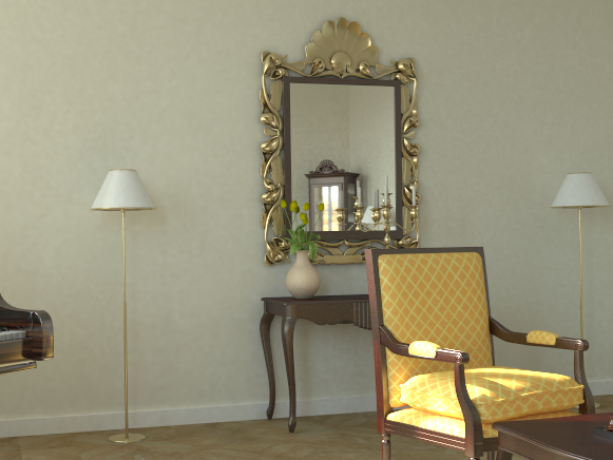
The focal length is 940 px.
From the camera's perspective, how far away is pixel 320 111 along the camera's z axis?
605cm

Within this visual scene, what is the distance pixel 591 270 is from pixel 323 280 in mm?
2029

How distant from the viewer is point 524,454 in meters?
3.06

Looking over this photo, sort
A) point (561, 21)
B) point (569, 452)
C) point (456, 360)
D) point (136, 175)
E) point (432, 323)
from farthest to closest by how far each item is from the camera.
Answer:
point (561, 21), point (136, 175), point (432, 323), point (456, 360), point (569, 452)

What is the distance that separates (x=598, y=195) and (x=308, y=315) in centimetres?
217

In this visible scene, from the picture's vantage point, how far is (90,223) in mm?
5595

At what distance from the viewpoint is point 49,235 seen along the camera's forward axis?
551 cm

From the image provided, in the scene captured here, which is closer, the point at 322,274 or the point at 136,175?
the point at 136,175

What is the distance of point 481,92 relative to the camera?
650 centimetres

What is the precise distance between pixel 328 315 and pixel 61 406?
169 centimetres

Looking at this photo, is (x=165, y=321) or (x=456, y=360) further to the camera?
(x=165, y=321)

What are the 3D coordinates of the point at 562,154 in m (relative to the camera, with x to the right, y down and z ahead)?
(1.80, -0.53, 6.71)

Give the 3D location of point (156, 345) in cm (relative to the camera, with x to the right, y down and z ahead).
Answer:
(-92, 71, 572)

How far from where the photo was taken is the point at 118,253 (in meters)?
5.65

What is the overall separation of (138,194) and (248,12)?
4.90 ft

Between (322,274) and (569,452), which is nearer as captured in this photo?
(569,452)

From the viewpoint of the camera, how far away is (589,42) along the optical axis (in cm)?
680

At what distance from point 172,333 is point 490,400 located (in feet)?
8.77

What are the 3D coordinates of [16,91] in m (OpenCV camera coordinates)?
(-1.72, -0.82, 5.46)

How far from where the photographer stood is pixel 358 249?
6146 millimetres

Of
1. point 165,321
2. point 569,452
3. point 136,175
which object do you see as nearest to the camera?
point 569,452

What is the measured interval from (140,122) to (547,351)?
10.6 feet

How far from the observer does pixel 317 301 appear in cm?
551
